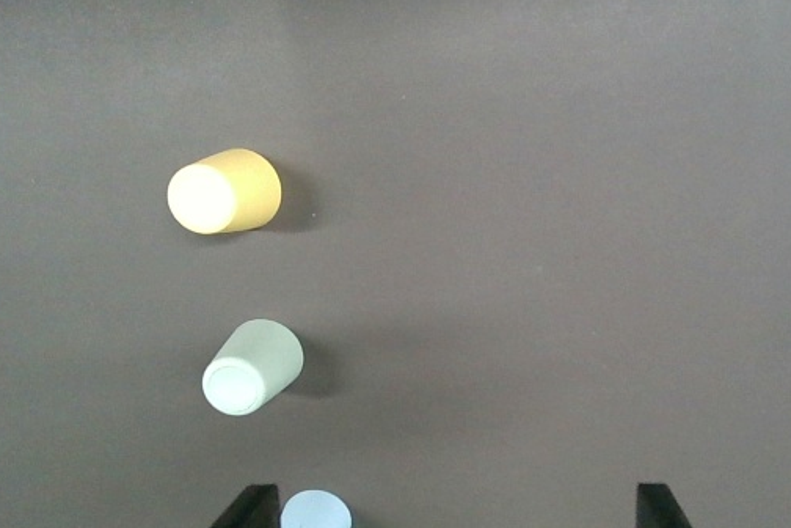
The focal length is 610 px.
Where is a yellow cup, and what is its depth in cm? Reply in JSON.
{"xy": [225, 194], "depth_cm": 49.0}
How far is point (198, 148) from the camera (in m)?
0.56
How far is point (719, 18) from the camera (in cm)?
53.4
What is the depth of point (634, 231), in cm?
58.5
